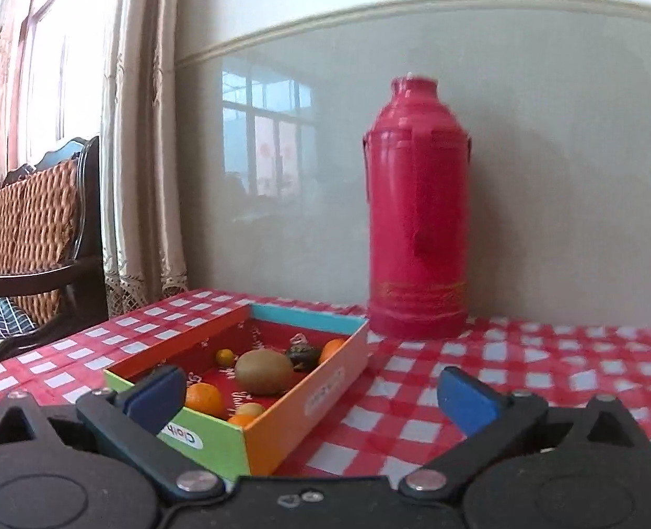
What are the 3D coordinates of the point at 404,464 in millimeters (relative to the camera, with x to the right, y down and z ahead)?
(63, 155, 270)

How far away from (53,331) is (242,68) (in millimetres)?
759

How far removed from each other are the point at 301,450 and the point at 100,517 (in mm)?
277

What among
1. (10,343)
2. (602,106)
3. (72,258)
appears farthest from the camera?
(72,258)

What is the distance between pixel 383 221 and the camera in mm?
515

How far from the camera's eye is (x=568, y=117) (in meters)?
0.50

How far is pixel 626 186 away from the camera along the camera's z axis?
469 millimetres

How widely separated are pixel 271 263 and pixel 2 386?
21.60 inches

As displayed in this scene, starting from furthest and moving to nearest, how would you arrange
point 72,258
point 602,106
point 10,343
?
point 72,258
point 10,343
point 602,106

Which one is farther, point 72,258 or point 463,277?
point 72,258

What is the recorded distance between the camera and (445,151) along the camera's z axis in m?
0.46

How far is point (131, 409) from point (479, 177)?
60.3 cm

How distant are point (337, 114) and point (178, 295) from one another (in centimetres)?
46.9

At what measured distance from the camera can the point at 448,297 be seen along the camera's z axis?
0.51m

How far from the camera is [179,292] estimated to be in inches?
32.49

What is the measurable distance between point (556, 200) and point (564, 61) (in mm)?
233

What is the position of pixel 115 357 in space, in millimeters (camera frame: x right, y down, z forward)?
(-277, 122, 452)

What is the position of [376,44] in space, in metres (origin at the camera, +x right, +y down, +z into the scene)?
(0.093, -0.393, 0.612)

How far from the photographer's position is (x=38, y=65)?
135.2cm

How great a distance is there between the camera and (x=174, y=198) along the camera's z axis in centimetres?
80.0

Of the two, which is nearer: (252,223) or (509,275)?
(509,275)

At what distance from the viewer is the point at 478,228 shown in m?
0.59

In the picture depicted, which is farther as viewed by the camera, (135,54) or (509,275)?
(135,54)
